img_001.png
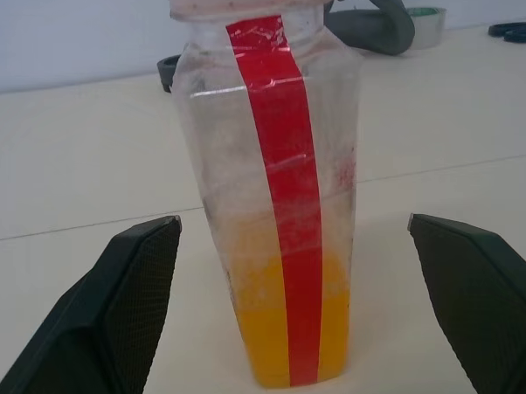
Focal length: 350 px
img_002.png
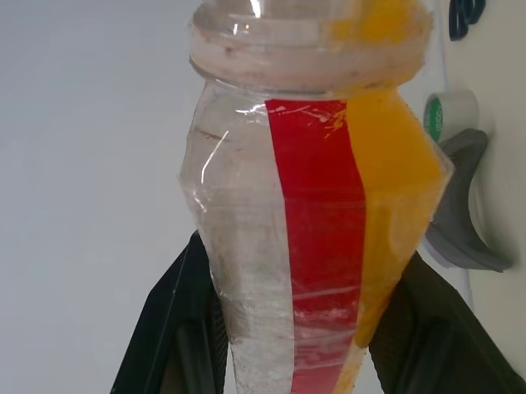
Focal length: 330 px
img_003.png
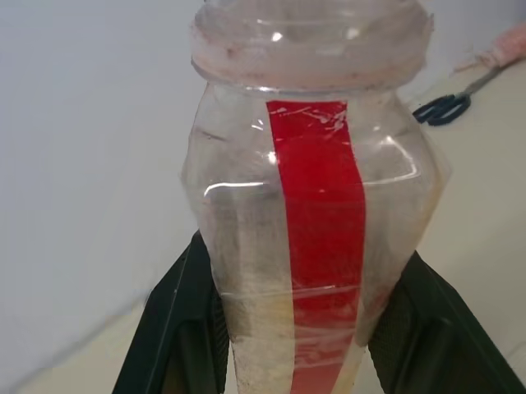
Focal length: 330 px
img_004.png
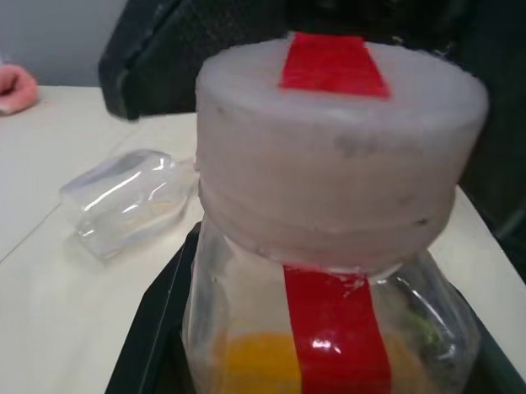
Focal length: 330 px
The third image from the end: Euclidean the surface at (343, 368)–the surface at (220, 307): 3.6 centimetres
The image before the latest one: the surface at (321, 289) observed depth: 6.2 centimetres
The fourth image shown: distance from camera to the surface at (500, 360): 5.9 centimetres
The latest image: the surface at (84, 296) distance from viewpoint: 23.4 centimetres
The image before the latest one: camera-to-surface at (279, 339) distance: 7.0 centimetres
